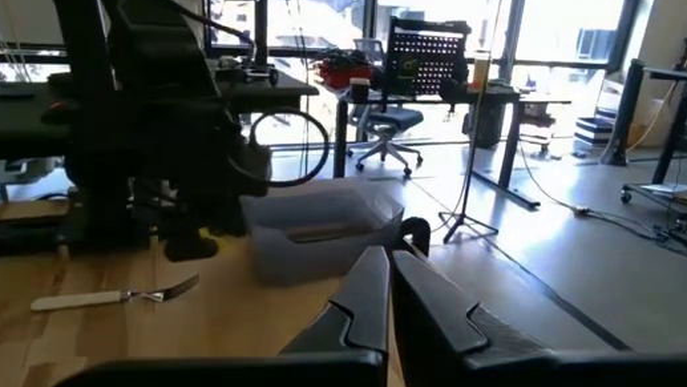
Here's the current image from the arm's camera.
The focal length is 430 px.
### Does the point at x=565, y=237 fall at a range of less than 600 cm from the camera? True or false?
true

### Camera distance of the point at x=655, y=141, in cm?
approx. 449.8 cm

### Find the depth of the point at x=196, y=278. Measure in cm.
approx. 53.3 cm

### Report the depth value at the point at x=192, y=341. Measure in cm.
approx. 43.3 cm

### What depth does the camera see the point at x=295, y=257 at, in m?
approx. 0.495 m

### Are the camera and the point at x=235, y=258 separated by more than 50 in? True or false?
false

